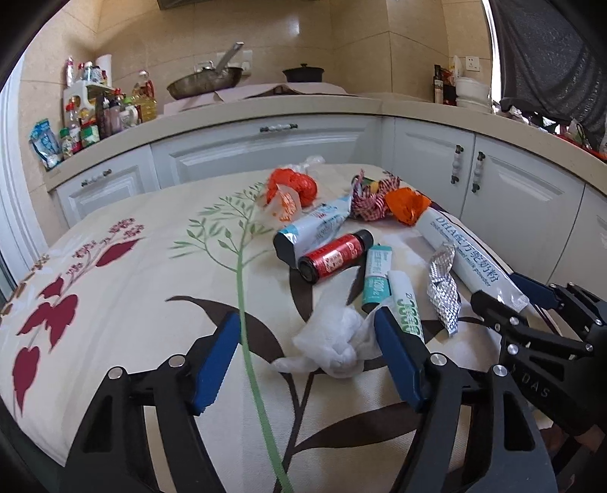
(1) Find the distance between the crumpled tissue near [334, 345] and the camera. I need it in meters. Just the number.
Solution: 0.102
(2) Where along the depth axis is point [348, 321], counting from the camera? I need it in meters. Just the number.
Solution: 0.112
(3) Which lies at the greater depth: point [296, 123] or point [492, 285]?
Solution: point [296, 123]
